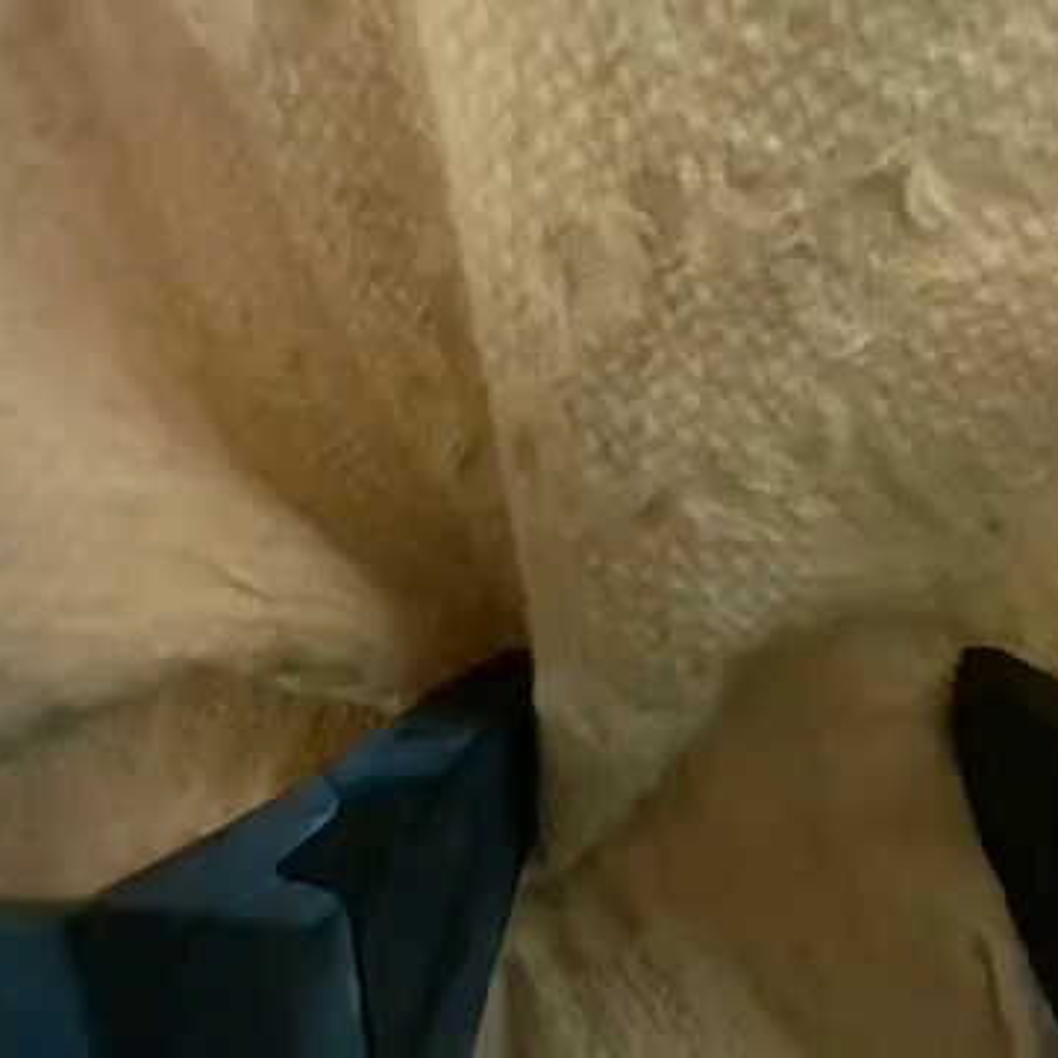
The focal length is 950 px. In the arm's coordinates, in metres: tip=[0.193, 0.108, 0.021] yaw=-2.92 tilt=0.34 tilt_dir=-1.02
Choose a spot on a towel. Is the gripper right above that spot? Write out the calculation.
Towel: at (721, 589)
Spot straight below the gripper: (766, 691)
Gap right in the picture ~ -0.003 m
Gap up in the picture ~ 0.014 m
Picture right, in the arm's axes = (cos(yaw), sin(yaw)) = (cos(-2.92), sin(-2.92)) = (-0.976, -0.220)
Picture up, in the arm's axes = (-sin(yaw), cos(yaw)) = (0.220, -0.976)
Move = gap right * picture right + gap up * picture up = -0.003 * (-0.976, -0.220) + 0.014 * (0.220, -0.976) = (0.006, -0.013) m
Target = tip + move = (0.193, 0.108) + (0.006, -0.013) = (0.199, 0.095) m
Length of the move = sqrt(0.006**2 + (-0.013)**2) = 0.014 m
Lined up (within 0.02 m)? 0.014 < 0.02, so yes
